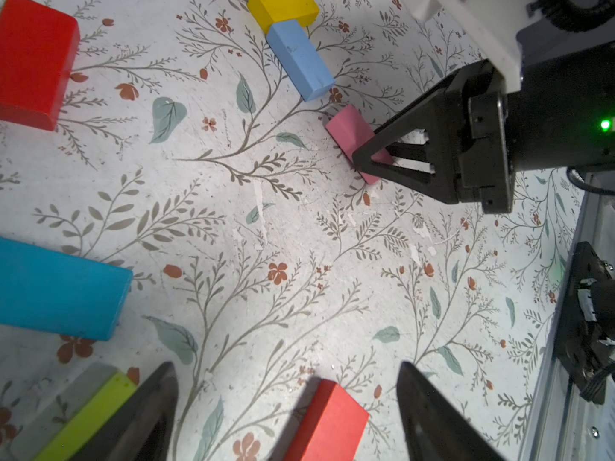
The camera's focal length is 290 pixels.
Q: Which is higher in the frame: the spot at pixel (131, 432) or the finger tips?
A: the finger tips
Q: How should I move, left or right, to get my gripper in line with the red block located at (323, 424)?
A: right
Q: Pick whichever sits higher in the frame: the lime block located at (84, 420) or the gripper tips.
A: the gripper tips
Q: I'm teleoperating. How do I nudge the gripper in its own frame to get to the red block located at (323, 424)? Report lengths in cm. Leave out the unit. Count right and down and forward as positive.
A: [2.0, 7.5, 2.7]
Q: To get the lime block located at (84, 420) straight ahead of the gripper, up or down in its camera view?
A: down
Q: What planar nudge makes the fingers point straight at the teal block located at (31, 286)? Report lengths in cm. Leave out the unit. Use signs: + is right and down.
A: [-10.3, -1.2]
